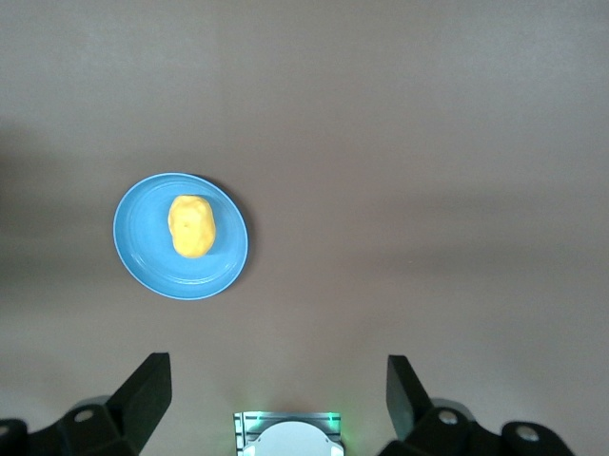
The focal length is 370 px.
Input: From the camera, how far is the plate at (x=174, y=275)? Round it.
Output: Around 58 cm.
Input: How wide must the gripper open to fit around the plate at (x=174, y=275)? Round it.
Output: Around 20 cm.
